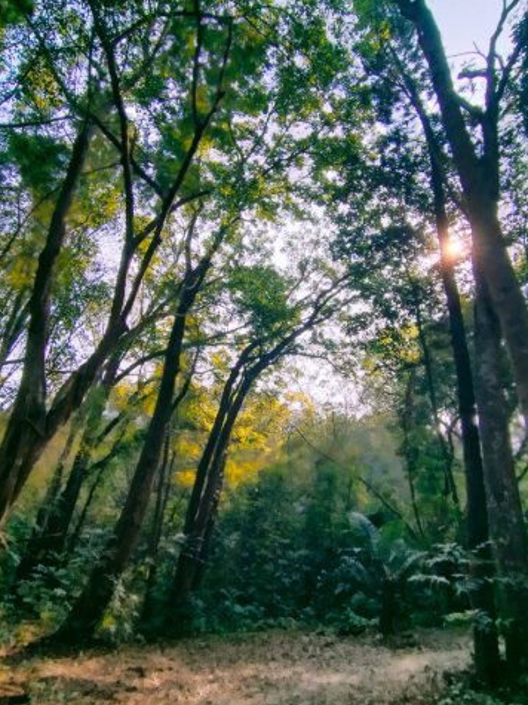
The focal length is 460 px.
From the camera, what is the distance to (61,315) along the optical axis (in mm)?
13355

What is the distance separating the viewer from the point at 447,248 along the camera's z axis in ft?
25.5

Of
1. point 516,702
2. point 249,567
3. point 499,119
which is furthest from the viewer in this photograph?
point 249,567

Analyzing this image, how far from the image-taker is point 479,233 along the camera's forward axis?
5.35 metres

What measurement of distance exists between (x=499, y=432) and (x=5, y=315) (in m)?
13.1

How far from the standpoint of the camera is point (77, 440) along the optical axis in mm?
15277

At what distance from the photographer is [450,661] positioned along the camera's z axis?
8.72 m

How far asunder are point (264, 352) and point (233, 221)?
5324 mm

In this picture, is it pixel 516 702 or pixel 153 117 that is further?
pixel 153 117

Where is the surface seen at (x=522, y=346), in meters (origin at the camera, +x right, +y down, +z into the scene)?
(2.66, -0.07, 4.77)

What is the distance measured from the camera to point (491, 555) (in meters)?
6.37

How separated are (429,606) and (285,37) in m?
14.6

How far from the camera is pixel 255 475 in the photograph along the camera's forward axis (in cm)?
1916

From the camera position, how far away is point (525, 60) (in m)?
6.76

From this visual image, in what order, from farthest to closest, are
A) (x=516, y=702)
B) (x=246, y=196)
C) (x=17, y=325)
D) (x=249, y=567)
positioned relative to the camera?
(x=249, y=567)
(x=17, y=325)
(x=246, y=196)
(x=516, y=702)

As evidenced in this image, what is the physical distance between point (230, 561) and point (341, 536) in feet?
13.7

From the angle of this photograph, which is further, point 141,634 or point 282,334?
point 282,334

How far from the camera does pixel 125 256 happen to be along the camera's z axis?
17.5 ft

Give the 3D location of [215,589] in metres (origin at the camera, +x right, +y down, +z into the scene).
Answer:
(-1.59, 7.75, 15.55)

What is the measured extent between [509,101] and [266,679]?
1049cm

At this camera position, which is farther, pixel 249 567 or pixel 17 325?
pixel 249 567

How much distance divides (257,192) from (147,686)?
28.8 feet

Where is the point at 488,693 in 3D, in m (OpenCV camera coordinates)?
(2.56, 3.88, 5.50)
